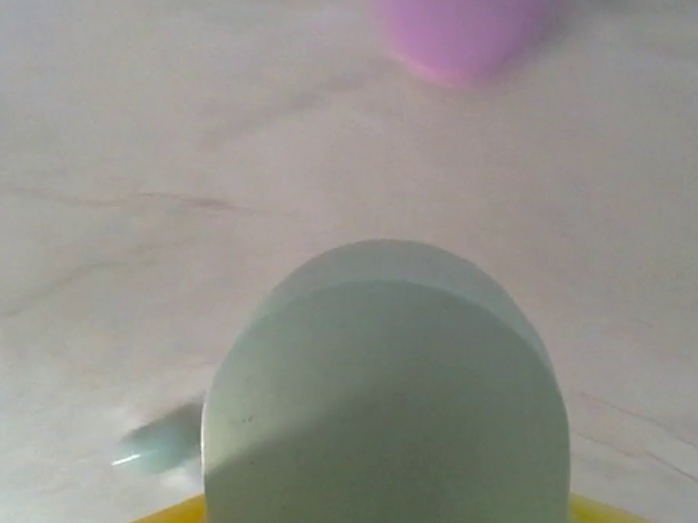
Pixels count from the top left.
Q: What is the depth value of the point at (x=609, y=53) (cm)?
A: About 15.6cm
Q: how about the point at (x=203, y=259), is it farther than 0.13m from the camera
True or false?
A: True
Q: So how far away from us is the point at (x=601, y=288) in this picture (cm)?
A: About 15.9cm
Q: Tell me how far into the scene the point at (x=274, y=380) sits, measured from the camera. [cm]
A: About 6.3cm
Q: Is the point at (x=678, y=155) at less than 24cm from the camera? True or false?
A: True
